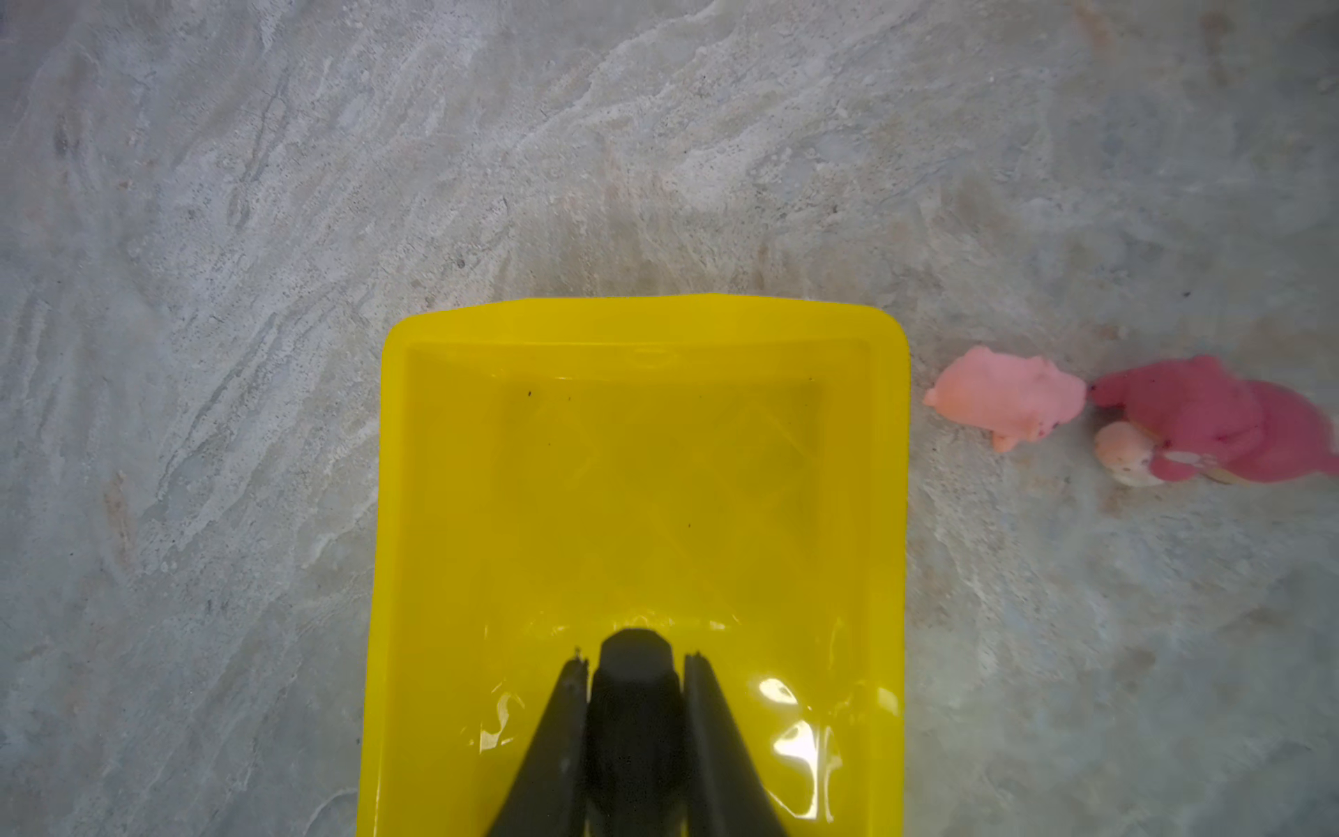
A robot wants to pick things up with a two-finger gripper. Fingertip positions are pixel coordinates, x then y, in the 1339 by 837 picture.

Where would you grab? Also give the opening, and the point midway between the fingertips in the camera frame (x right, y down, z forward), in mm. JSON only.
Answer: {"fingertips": [[962, 458], [1009, 339]], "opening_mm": 49, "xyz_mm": [142, -7, 191]}

